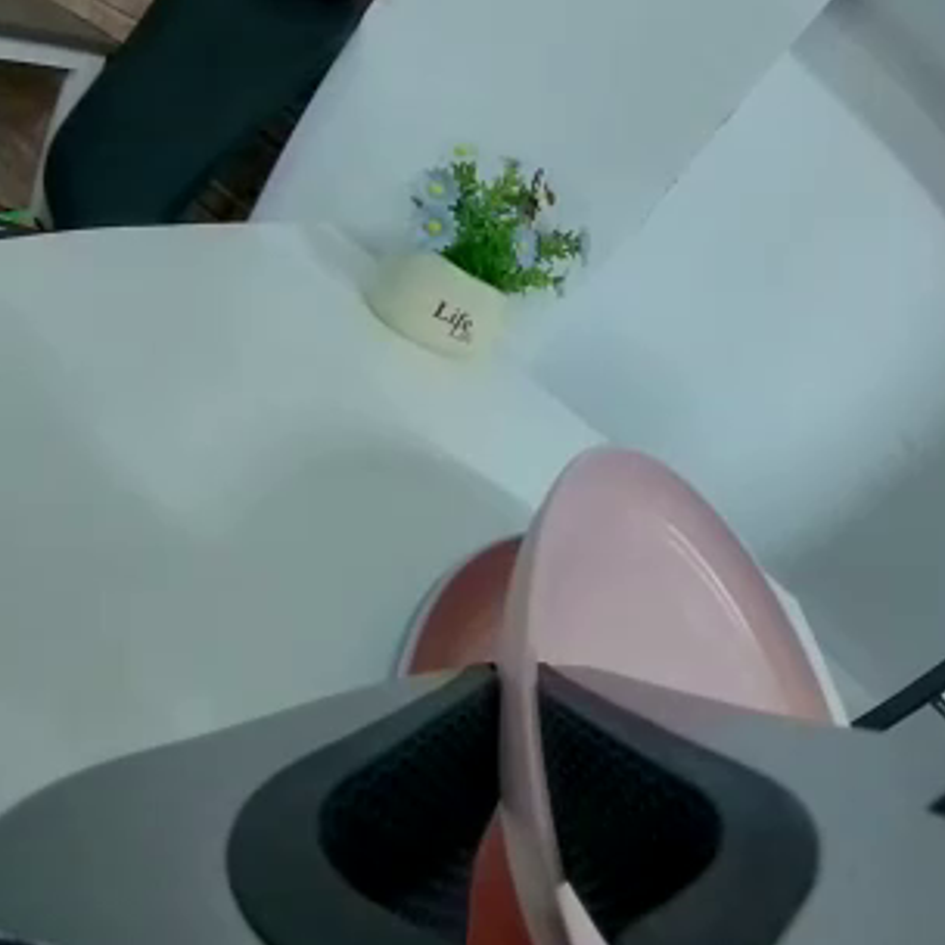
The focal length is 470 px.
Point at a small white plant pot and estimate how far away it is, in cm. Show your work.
Pixel: (439, 306)
Edges: (381, 270), (494, 341)
Size in the image = √((494 − 381)² + (341 − 270)²) = 133 px
Physical size ≈ 12.3 cm
Depth = focal length × physical size / size in the image = 470 × 12.3 / 133 = 43.5 cm
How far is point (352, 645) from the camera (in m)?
0.17
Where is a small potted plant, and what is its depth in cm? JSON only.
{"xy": [486, 244], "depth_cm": 35.9}
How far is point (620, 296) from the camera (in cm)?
67.2
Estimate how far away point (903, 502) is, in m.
0.68
